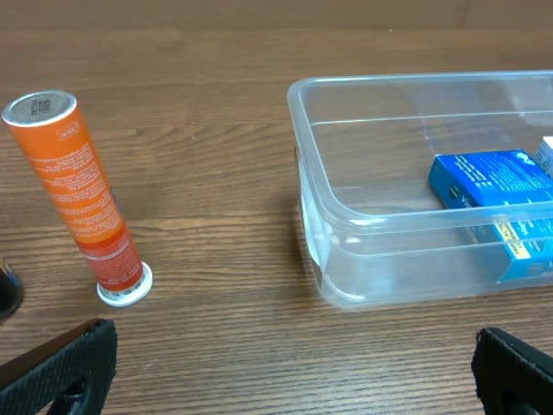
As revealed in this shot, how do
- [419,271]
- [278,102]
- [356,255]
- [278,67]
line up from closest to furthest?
[356,255]
[419,271]
[278,102]
[278,67]

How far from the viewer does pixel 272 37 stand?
0.53 m

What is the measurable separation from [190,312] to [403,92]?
20.6cm

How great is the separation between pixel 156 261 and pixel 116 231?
6.8cm

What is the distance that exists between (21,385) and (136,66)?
0.47 metres

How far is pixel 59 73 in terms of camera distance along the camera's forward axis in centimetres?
44.8

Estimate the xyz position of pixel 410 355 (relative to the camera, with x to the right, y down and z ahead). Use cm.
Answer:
(8.1, 9.0, 22.2)

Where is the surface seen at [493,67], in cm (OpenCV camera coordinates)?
(29.5, -19.0, 49.1)

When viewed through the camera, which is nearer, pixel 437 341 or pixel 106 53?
pixel 437 341

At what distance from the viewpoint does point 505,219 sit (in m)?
0.18

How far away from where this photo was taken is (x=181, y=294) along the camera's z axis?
0.25 m

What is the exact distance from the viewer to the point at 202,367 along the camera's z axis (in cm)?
21.7

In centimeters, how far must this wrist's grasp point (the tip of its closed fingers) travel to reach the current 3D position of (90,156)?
13.0

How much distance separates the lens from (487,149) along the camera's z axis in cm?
31.0

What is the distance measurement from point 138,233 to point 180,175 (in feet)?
0.22

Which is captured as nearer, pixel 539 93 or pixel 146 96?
pixel 539 93

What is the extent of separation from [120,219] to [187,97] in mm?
246

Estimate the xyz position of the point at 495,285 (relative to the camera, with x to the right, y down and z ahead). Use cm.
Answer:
(14.9, 5.3, 24.5)

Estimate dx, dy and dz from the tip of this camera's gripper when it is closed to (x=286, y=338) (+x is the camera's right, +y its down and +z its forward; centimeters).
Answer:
(0.2, 4.6, 13.4)

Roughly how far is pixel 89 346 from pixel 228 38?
0.52 meters

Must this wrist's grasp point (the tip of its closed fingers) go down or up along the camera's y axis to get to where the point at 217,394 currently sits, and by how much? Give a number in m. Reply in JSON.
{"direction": "down", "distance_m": 0.069}

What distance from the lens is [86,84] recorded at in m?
0.43

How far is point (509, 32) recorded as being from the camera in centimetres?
57.9

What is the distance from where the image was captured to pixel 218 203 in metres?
0.31

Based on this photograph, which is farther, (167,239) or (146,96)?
(146,96)

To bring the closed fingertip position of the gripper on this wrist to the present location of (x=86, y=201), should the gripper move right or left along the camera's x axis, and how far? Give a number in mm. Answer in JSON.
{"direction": "left", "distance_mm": 93}

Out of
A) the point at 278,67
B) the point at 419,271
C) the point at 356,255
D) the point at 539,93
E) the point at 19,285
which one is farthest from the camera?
the point at 278,67
